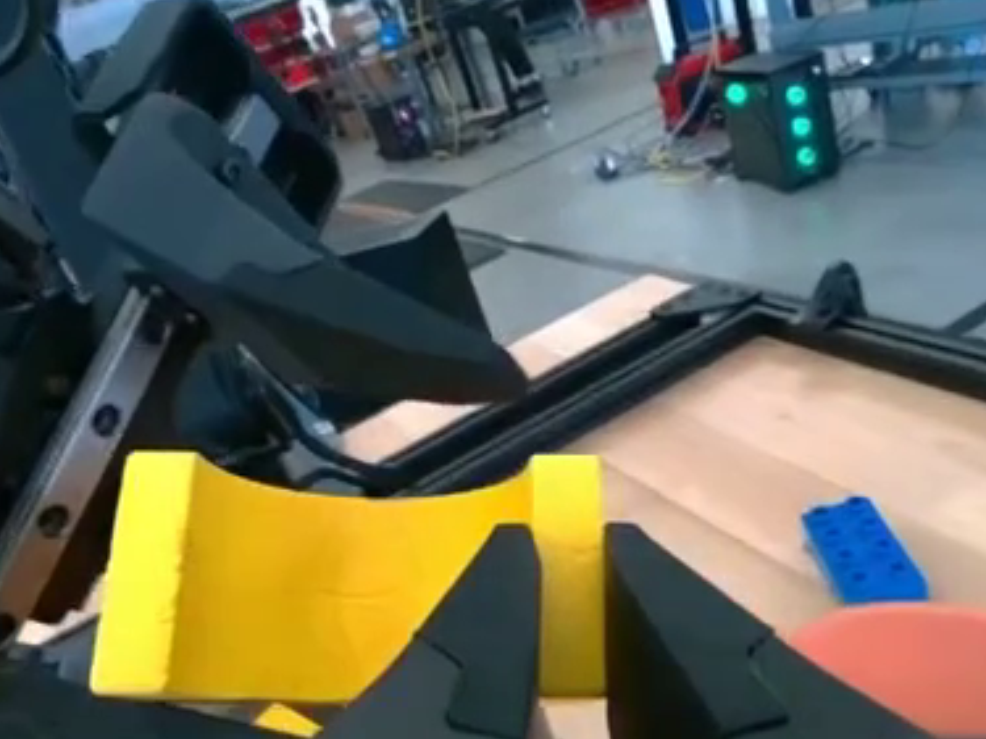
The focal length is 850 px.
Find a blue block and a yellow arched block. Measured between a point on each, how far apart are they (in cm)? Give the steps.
Blue block: pixel (863, 558), depth ≈ 36.1 cm
Yellow arched block: pixel (277, 585), depth ≈ 11.4 cm
Offset across the image ≈ 19.3 cm
Depth offset = 36.1 − 11.4 = 24.7 cm
Distance = √(offset across the image² + depth offset²) = √(19.3² + 24.7²) = 31.3 cm
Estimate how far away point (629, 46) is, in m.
5.989
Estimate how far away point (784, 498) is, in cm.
44.2
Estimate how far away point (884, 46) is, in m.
3.550
